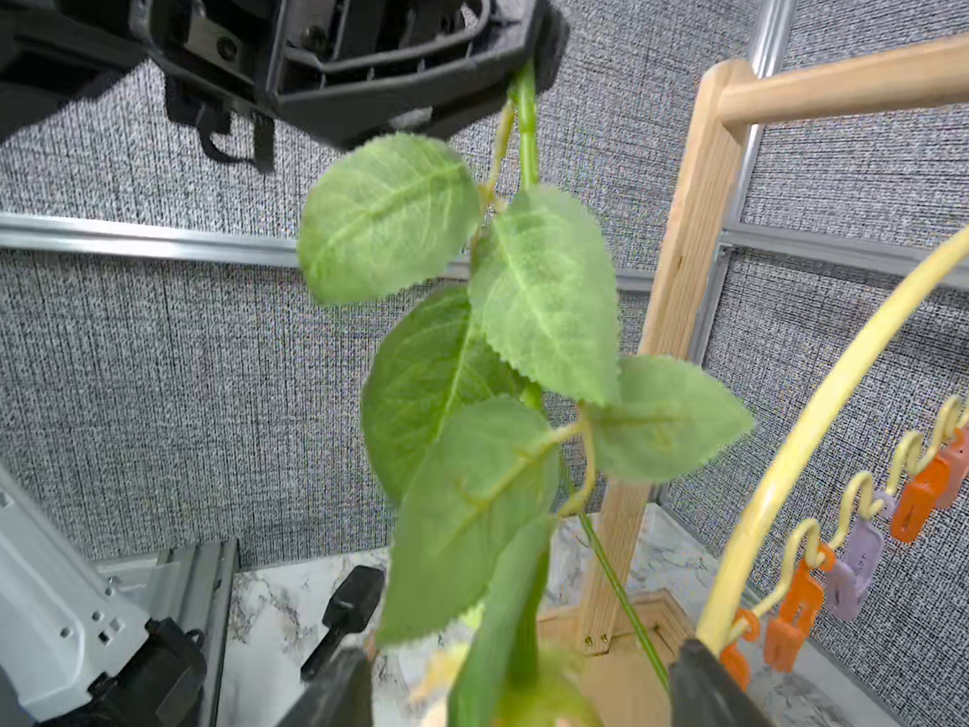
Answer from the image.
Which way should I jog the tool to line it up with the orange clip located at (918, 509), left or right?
Pretty sure it's right.
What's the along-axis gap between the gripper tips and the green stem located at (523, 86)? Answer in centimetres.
Estimated 7.6 centimetres.
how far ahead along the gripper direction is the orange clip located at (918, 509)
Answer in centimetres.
Still 17.8 centimetres.
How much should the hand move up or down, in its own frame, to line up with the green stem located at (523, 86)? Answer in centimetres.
You'd move 10.0 centimetres up.
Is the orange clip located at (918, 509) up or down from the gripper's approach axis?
You'd move down.
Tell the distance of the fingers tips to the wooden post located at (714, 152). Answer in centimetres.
43.8 centimetres away.
